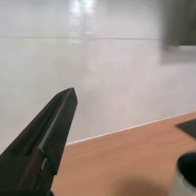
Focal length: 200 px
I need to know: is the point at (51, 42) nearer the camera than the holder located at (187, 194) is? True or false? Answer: false
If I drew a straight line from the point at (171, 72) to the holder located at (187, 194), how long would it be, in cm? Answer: Straight line: 65.8 cm.
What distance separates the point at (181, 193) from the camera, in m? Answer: 0.352 m from the camera.
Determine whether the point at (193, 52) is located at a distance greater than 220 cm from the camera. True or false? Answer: false
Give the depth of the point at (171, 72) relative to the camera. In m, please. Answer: Roughly 0.898 m.
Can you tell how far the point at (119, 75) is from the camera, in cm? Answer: Depth: 79.1 cm.
